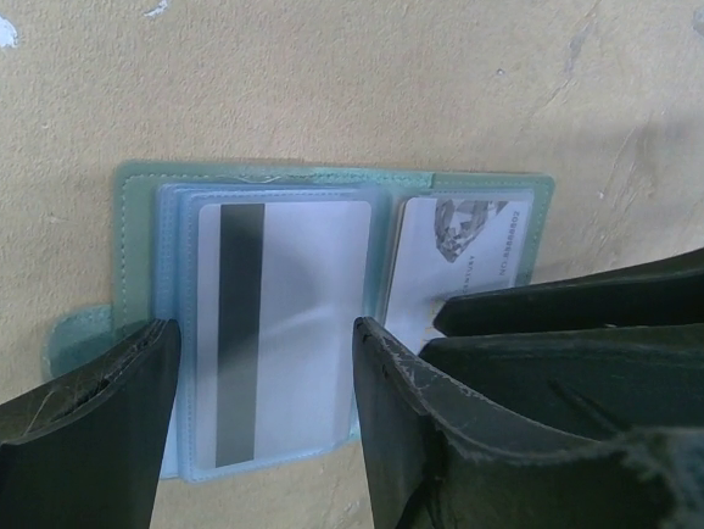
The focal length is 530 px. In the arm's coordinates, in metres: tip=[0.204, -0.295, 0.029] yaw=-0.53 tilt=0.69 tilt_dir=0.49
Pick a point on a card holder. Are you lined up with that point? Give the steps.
Card holder: pixel (267, 251)
Spot straight below the gripper: (246, 310)
Gap right in the picture ≈ 0.007 m
Gap up in the picture ≈ 0.018 m
Picture right, in the arm's axes = (cos(yaw), sin(yaw)) = (cos(-0.53), sin(-0.53)) = (0.863, -0.506)
Picture up, in the arm's axes = (-sin(yaw), cos(yaw)) = (0.506, 0.863)
Move = gap right * picture right + gap up * picture up = 0.007 * (0.863, -0.506) + 0.018 * (0.506, 0.863) = (0.015, 0.012) m
Goal = tip + move = (0.204, -0.295) + (0.015, 0.012) = (0.219, -0.283) m
Distance to move = sqrt(0.015^2 + 0.012^2) = 0.019 m
Lined up (within 0.02 m)? 0.019 < 0.02, so yes
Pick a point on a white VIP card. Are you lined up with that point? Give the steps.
White VIP card: pixel (461, 229)
Spot straight below the gripper: (246, 310)
Gap right in the picture ≈ 0.081 m
Gap up in the picture ≈ 0.018 m
Picture right, in the arm's axes = (cos(yaw), sin(yaw)) = (cos(-0.53), sin(-0.53)) = (0.863, -0.506)
Picture up, in the arm's axes = (-sin(yaw), cos(yaw)) = (0.506, 0.863)
Move = gap right * picture right + gap up * picture up = 0.081 * (0.863, -0.506) + 0.018 * (0.506, 0.863) = (0.079, -0.025) m
Goal = tip + move = (0.204, -0.295) + (0.079, -0.025) = (0.283, -0.320) m
Distance to move = sqrt(0.079^2 + (-0.025)^2) = 0.083 m
Lined up (within 0.02 m)? 0.083 >= 0.02, so no
